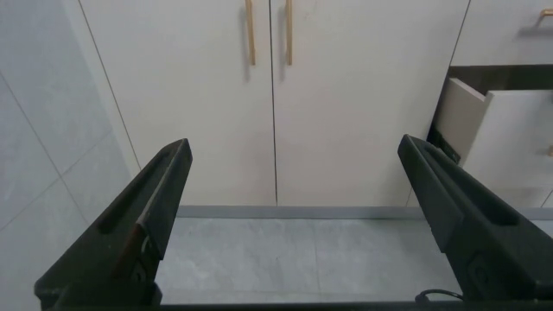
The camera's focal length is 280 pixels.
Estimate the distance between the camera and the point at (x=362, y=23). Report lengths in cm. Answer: 59.7 cm
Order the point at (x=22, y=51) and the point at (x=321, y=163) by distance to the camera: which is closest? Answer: the point at (x=22, y=51)
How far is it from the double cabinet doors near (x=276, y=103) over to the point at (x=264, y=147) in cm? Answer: 14.0 cm
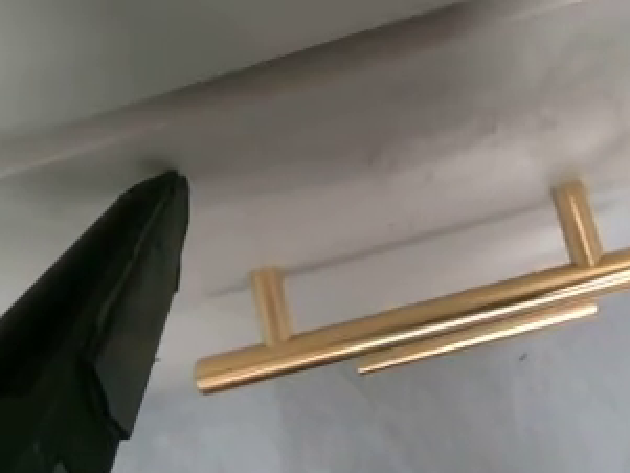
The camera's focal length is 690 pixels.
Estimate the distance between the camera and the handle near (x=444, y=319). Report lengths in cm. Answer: 21.6 cm
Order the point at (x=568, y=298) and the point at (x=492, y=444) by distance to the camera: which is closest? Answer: the point at (x=568, y=298)
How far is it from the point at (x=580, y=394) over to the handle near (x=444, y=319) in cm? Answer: 46.2 cm
